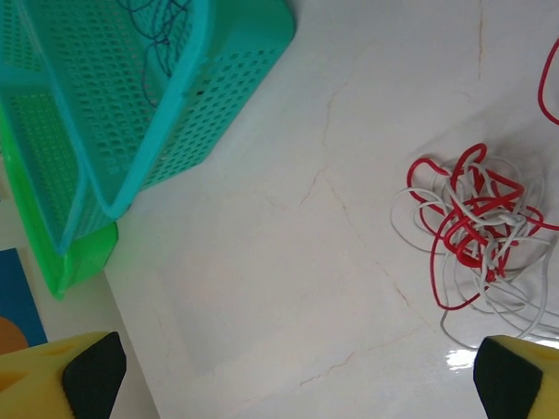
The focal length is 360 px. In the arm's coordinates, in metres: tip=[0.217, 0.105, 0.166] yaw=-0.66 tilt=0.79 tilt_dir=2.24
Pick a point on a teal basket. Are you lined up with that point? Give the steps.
Teal basket: at (152, 77)
Spot straight below the gripper: (484, 232)
Offset right in the picture: about -0.375 m
Offset up in the picture: about 0.098 m
Picture right, in the arm's axes = (cos(yaw), sin(yaw)) = (cos(-0.66), sin(-0.66)) = (0.790, -0.613)
Picture up, in the arm's axes = (-sin(yaw), cos(yaw)) = (0.613, 0.790)
Move = offset right * picture right + offset up * picture up = -0.375 * (0.790, -0.613) + 0.098 * (0.613, 0.790) = (-0.236, 0.307) m
Target = tip + move = (0.217, 0.105) + (-0.236, 0.307) = (-0.019, 0.412) m
Distance to move = sqrt((-0.236)^2 + 0.307^2) = 0.387 m
Lined up (within 0.02 m)? 0.387 >= 0.02, so no
